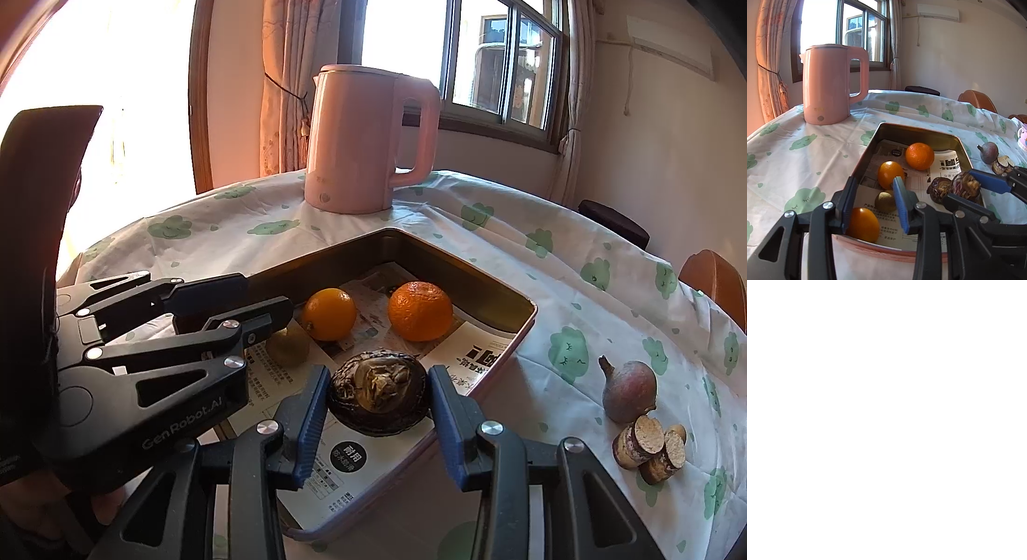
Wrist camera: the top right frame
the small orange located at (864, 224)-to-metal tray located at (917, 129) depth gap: 138 millimeters
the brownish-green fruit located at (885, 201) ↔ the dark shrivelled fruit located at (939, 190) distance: 69 millimeters
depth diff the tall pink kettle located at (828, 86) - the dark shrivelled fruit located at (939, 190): 142 millimeters
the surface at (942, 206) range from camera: 146 millimeters
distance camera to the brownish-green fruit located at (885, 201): 129 millimeters
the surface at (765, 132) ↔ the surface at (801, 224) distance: 292 millimeters
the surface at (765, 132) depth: 213 millimeters
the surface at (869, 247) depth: 70 millimeters
